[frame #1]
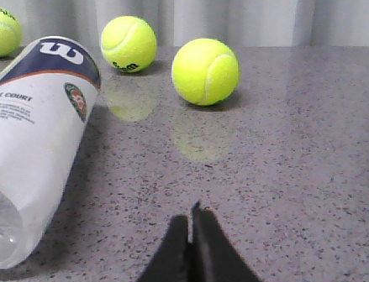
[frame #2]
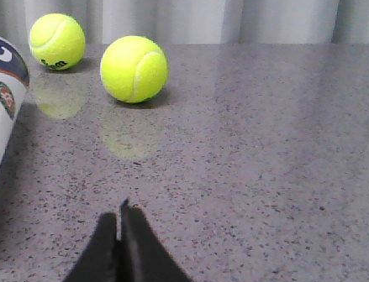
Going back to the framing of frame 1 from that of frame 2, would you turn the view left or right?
left

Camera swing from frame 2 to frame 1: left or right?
left

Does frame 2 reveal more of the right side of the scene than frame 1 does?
yes

